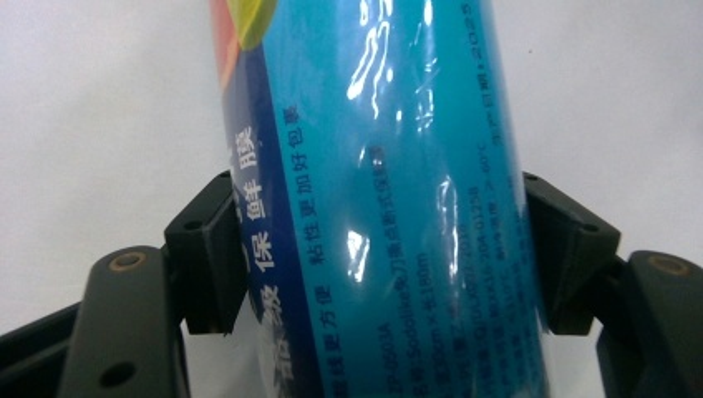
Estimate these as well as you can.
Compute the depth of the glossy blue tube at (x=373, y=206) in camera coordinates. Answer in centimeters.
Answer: Close to 5.8cm.
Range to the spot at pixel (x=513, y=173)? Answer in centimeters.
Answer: About 6.5cm.
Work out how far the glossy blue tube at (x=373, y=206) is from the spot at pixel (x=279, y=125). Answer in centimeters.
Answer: Best guess: 2.1cm.
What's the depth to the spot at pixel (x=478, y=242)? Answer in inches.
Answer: It's about 2.4in away.
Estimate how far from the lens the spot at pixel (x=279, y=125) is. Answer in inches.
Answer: 2.4in.
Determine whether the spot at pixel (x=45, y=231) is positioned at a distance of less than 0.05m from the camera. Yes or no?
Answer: No
